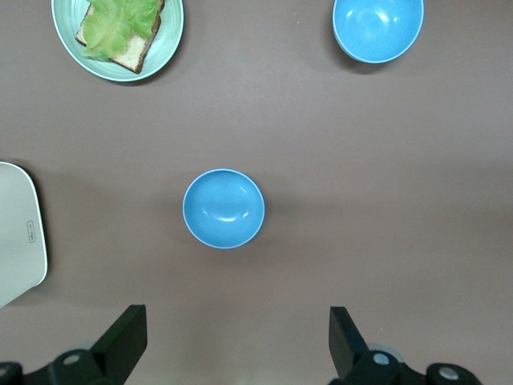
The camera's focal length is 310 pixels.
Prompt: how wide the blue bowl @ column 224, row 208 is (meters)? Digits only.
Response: 0.14

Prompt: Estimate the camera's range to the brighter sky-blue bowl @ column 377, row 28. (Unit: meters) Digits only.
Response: 0.50

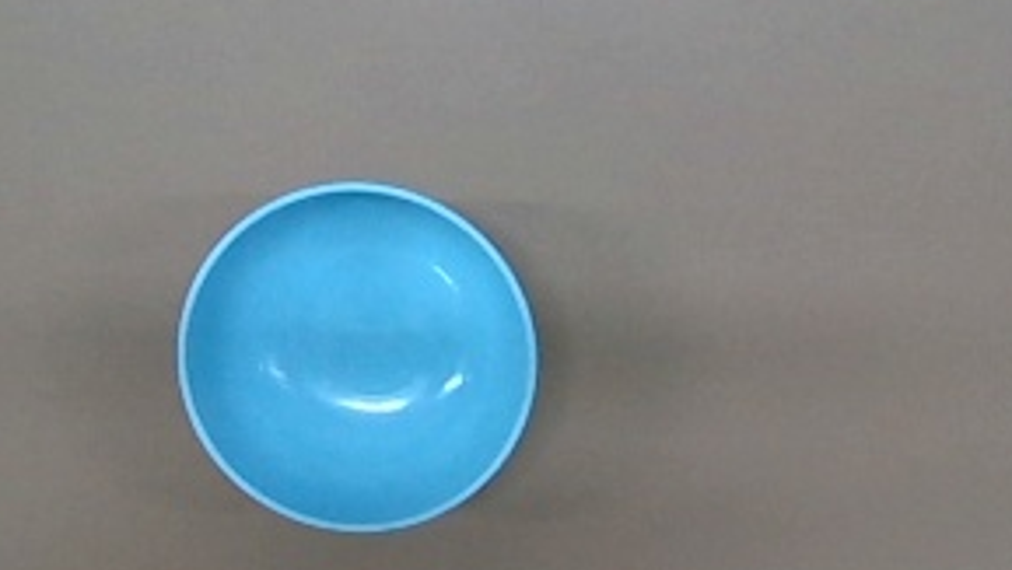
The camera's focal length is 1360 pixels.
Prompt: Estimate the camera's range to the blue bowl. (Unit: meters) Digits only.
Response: 0.55

